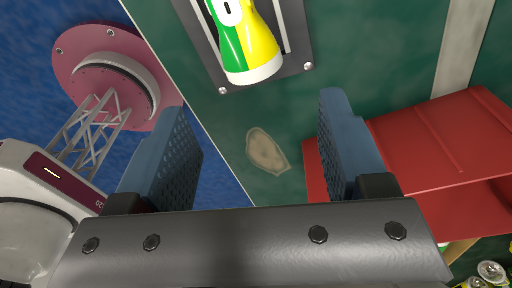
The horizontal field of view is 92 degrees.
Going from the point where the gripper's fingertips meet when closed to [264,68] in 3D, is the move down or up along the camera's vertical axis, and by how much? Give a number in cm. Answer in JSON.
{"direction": "up", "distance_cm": 5.8}

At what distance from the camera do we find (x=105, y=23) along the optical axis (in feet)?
3.118

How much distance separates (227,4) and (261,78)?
6.5 centimetres

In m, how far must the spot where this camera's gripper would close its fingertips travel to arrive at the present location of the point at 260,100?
0.197

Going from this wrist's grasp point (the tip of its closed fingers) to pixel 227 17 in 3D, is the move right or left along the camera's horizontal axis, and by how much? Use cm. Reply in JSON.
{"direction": "left", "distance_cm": 2.2}

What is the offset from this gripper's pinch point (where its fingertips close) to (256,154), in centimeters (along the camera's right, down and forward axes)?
(0.2, 2.7, 26.8)

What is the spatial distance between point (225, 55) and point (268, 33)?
0.139 feet

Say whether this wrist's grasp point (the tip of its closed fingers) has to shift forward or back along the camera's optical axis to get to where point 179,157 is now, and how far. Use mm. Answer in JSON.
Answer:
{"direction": "back", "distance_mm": 18}

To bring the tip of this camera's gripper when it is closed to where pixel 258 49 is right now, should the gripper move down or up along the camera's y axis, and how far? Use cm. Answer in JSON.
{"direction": "up", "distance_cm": 7.1}

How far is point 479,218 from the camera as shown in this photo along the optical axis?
1.090 feet

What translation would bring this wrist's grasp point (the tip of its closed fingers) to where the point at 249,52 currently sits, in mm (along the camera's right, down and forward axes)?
(-5, -69, 80)

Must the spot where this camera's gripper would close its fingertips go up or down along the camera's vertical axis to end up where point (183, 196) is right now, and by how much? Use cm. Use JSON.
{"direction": "down", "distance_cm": 3.4}

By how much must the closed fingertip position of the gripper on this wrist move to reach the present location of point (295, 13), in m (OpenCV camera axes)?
(0.039, -0.116, 0.107)

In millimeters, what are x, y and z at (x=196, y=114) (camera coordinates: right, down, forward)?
(-82, -41, 341)

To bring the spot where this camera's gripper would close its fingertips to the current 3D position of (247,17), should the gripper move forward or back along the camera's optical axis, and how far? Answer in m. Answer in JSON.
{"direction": "forward", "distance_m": 0.067}

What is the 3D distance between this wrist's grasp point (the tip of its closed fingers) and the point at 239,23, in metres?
0.113

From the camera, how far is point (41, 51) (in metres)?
1.069

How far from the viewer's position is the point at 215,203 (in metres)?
1.965

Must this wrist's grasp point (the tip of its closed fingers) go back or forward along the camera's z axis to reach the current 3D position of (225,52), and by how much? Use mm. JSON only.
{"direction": "forward", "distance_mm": 86}
